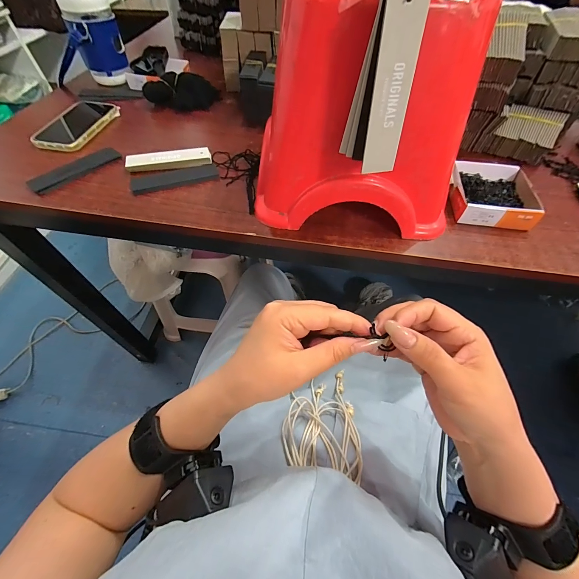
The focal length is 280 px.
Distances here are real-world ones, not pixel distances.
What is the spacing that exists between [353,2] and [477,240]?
0.30 meters

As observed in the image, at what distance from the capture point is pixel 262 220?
38.2cm

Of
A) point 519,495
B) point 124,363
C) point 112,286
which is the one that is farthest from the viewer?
point 112,286

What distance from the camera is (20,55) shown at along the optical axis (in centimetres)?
126.0

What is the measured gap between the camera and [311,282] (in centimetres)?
117.8

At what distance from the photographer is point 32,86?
1321 millimetres

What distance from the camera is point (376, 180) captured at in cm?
32.1

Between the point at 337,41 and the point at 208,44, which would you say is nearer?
the point at 337,41

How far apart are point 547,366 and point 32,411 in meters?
1.76

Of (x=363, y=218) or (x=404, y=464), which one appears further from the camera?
(x=363, y=218)

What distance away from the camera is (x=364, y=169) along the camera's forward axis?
0.861ft

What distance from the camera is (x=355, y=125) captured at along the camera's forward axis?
264 mm

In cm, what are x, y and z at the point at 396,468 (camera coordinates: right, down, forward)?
(11.1, 18.6, 29.1)

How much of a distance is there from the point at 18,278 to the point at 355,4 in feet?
5.13

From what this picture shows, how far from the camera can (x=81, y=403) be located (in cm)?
93.0

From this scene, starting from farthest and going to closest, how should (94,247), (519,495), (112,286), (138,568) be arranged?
(94,247)
(112,286)
(519,495)
(138,568)

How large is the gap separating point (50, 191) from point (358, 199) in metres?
0.44

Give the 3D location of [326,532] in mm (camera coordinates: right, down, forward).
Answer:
(24, 155, 179)

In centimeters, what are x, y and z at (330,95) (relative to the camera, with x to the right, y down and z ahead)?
(4.0, -18.6, 26.9)

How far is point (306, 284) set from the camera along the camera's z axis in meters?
1.18

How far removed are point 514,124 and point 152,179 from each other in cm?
61.3

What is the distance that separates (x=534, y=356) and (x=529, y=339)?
0.06 metres

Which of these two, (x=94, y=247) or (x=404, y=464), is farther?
(x=94, y=247)
